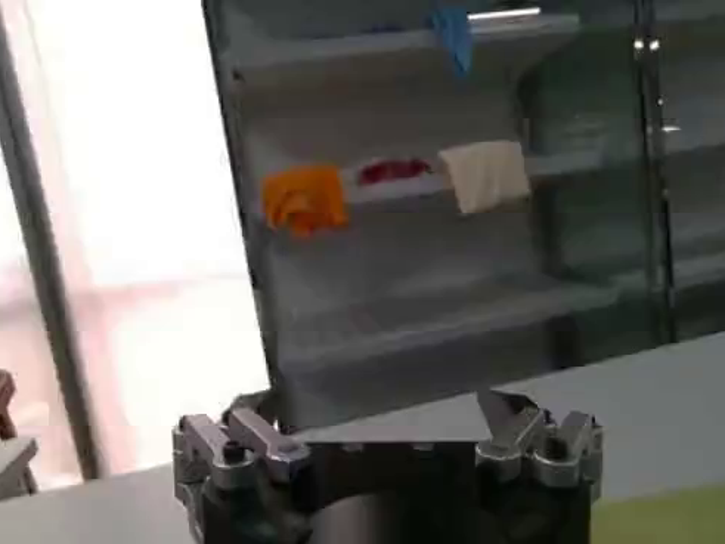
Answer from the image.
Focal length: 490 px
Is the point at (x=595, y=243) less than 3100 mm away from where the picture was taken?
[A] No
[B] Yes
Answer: B
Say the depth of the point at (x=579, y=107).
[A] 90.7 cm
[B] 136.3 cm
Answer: B
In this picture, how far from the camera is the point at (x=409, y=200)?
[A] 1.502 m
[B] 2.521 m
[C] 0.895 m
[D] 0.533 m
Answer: A
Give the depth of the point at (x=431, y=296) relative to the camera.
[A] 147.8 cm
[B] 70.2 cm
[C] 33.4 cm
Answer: A
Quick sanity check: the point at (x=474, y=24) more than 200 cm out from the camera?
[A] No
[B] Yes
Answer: A
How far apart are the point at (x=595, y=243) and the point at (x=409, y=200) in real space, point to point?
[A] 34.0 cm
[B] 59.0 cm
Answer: B
